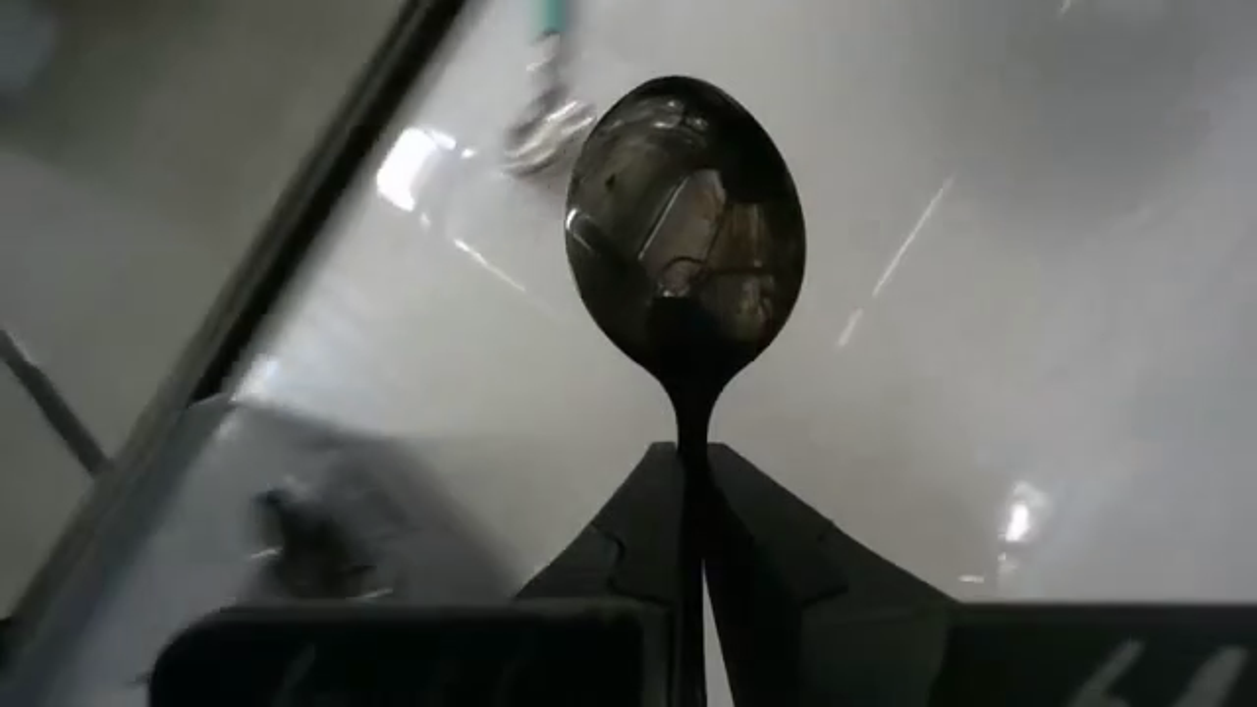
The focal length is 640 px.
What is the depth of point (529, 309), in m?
0.303
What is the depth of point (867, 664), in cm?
4.6
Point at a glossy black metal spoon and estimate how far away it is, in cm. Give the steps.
Pixel: (686, 220)
Endpoints: (593, 315), (790, 174)
Apparent size = √((790 − 593)² + (315 − 174)²) = 242 px
Actual size ≈ 3.6 cm
Depth = focal length × actual size ÷ apparent size = 640 × 3.6 ÷ 242 = 9.5 cm
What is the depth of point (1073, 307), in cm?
22.8
